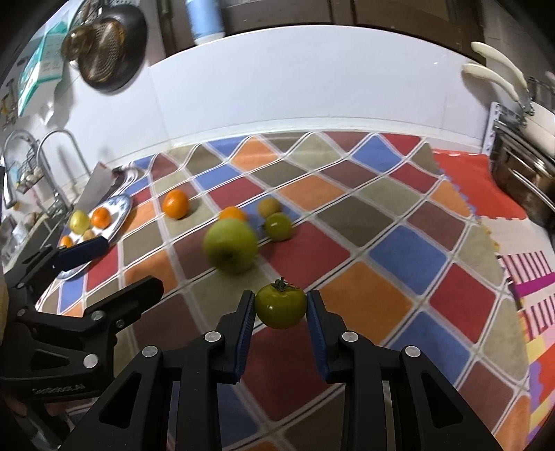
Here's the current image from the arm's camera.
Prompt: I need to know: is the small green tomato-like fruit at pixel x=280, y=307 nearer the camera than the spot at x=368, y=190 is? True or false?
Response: True.

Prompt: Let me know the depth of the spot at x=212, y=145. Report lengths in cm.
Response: 37.1

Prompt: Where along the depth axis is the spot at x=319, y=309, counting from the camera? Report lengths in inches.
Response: 3.7

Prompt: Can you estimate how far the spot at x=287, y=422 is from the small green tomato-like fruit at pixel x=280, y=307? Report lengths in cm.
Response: 8.7

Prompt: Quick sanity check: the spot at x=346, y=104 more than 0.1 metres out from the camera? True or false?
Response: True.

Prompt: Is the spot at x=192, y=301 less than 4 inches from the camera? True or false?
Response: False.

